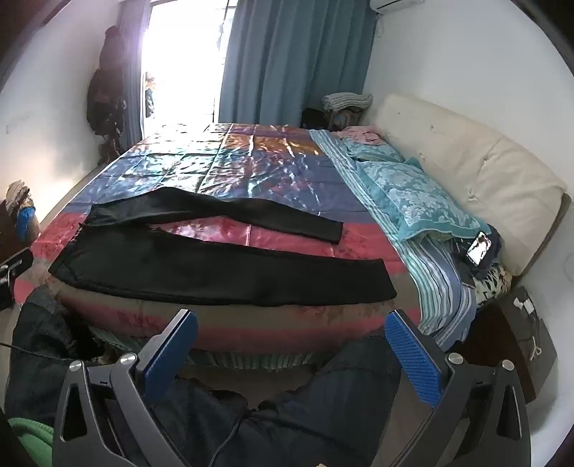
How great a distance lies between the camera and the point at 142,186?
712 millimetres

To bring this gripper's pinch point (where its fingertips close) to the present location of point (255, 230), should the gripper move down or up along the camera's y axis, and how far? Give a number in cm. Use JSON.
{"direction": "up", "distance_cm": 7.9}

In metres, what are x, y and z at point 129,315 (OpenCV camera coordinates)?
(-0.326, 0.142, 0.350)

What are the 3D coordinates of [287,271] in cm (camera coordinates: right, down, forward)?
(-0.2, 5.6, 49.2)

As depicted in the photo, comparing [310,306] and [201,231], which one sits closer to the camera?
[310,306]

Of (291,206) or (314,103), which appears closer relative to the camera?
(291,206)

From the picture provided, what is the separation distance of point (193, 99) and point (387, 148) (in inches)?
107.51

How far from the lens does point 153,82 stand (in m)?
2.093

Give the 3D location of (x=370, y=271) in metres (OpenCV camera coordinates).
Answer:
(0.201, 0.061, 0.516)

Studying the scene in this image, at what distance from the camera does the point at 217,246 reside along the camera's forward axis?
0.515 metres

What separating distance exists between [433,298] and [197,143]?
1.384 m

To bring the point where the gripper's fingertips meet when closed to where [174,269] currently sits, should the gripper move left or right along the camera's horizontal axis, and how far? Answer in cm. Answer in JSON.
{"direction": "left", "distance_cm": 25.3}

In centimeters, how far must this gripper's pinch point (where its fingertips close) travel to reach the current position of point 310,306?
32.3

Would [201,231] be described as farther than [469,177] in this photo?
No

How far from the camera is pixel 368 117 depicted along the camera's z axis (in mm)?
2087

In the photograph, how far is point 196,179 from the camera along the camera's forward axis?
0.798 m

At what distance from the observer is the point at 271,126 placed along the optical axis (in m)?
1.669

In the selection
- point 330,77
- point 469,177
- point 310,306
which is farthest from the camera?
point 330,77

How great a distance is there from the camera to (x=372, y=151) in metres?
1.218

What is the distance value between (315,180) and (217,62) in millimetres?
2630

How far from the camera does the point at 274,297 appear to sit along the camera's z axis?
0.430 metres

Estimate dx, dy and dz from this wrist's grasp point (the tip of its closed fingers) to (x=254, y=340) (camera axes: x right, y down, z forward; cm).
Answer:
(-6.8, 14.7, 27.3)

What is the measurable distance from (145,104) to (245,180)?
2951mm

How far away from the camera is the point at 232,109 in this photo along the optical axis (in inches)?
85.44

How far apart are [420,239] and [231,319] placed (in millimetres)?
637

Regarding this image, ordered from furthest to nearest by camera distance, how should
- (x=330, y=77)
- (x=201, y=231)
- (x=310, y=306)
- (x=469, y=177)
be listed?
(x=330, y=77)
(x=469, y=177)
(x=201, y=231)
(x=310, y=306)

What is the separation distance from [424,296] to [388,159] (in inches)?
38.42
